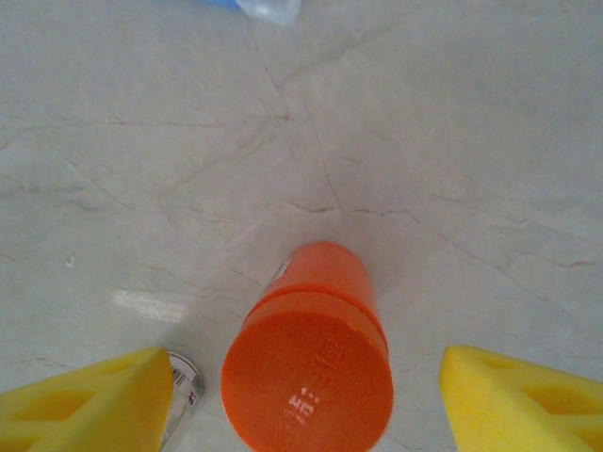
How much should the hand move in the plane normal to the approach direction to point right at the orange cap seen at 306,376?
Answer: right by 1 mm; down by 10 mm
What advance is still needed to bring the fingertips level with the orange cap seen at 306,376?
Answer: 6 mm
